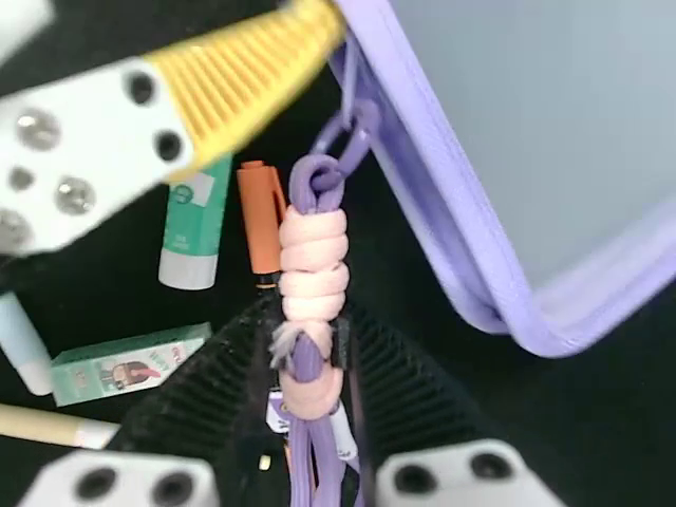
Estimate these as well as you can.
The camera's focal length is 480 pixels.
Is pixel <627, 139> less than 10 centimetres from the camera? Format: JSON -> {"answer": false}
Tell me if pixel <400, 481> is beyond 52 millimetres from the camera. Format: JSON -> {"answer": true}
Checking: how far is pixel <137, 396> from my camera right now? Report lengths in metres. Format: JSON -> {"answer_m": 0.199}
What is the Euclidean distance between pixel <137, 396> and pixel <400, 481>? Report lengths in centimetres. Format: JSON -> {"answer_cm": 15.5}
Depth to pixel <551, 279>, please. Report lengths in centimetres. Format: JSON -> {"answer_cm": 20.3}
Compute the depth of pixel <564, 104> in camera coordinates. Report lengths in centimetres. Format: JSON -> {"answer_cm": 19.0}
